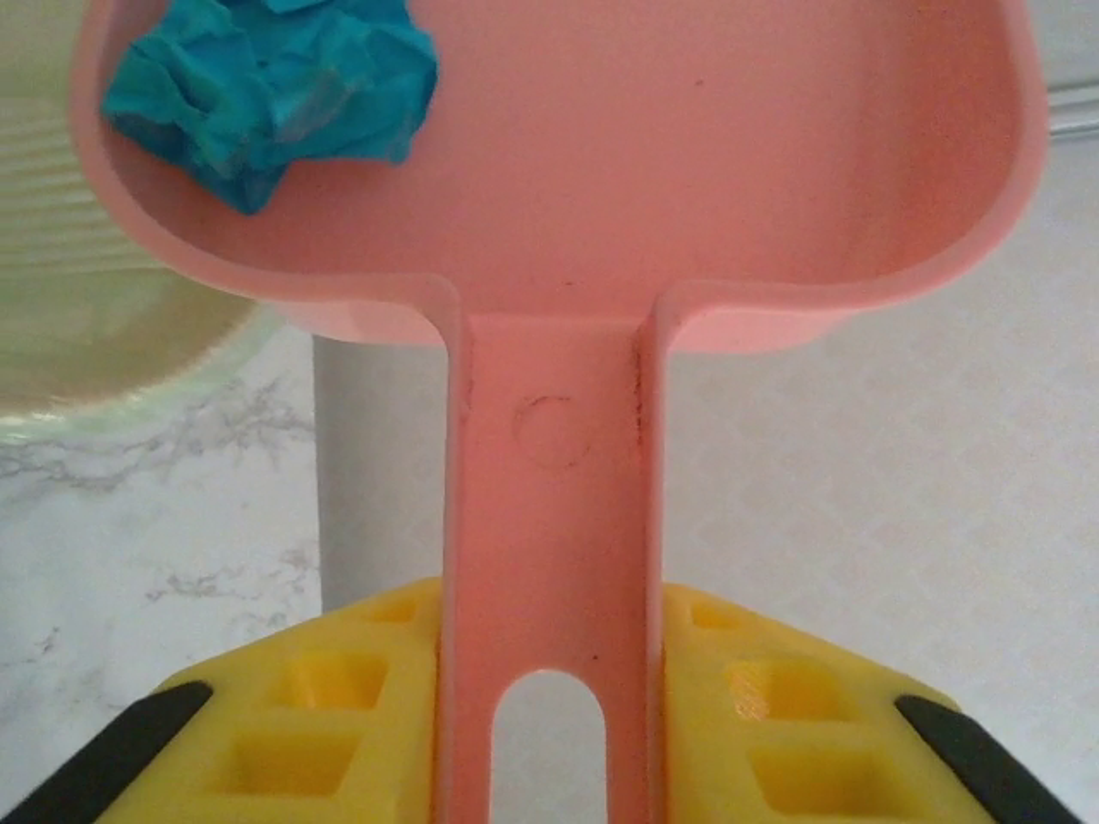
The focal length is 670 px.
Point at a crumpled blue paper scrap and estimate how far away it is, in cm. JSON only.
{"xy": [267, 86], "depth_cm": 10.6}
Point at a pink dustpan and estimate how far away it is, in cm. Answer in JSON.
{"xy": [550, 224], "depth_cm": 12.0}
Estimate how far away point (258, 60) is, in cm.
10.9
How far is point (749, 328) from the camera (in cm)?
9.0
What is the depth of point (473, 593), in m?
0.081
